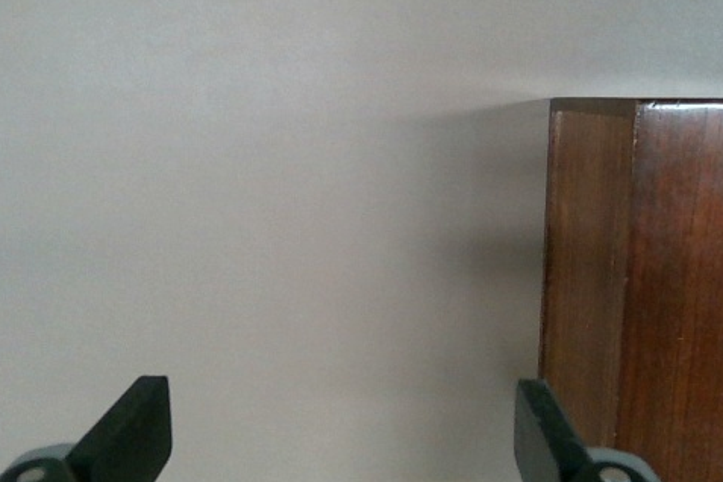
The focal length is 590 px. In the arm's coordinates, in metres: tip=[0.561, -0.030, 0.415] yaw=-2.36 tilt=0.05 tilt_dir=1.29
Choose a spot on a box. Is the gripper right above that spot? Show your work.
Box: pixel (707, 302)
Going straight down, the gripper lands at: (388, 202)
Gap right in the image ≈ 0.209 m
Gap up in the image ≈ -0.038 m
Image right, in the arm's axes = (cos(yaw), sin(yaw)) = (cos(-2.36), sin(-2.36)) = (-0.710, -0.704)
Image up, in the arm's axes = (-sin(yaw), cos(yaw)) = (0.704, -0.710)
Move = gap right × image right + gap up × image up = 0.209 × (-0.710, -0.704) + (-0.038) × (0.704, -0.710) = (-0.175, -0.120) m
Goal = tip + move = (0.561, -0.030) + (-0.175, -0.120) = (0.386, -0.150) m
Length of the move = √((-0.175)² + (-0.120)²) = 0.212 m
Lined up (within 0.02 m)? 0.212 ≥ 0.02, so no
